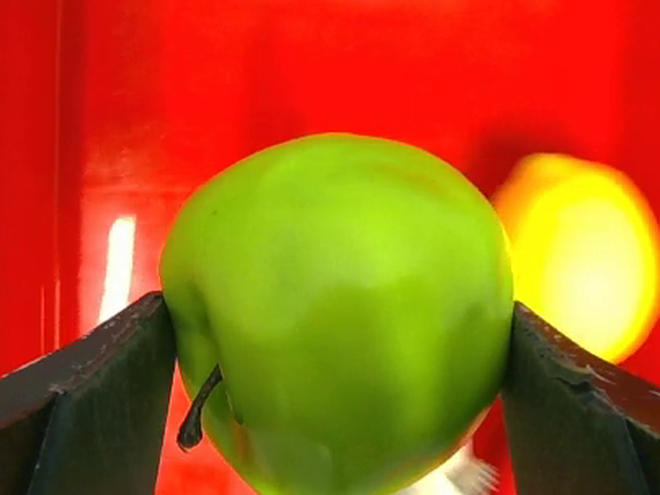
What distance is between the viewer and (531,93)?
29.6 centimetres

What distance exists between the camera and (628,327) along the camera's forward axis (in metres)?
0.258

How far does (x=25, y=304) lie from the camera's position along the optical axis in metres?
0.239

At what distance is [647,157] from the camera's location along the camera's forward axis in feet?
0.918

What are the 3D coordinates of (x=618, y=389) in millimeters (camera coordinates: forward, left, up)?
(88, -40, -20)

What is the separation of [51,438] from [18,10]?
0.614 feet

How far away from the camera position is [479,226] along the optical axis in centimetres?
12.4

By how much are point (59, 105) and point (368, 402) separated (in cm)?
20.7

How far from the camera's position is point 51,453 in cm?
8.2

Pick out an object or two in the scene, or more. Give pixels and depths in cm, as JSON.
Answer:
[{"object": "green apple", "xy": [340, 322], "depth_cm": 10.8}, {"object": "red tray", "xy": [5, 126], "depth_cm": 21.5}]

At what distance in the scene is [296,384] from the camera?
0.111m

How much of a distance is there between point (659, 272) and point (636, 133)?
6.8 cm

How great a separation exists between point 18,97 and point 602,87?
0.253m

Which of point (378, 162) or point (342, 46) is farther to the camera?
point (342, 46)

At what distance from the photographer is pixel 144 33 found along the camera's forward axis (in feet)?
0.878

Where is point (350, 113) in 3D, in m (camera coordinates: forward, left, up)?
(0.286, -0.009, 0.060)

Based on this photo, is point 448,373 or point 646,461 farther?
point 448,373

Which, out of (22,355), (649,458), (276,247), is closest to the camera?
(649,458)
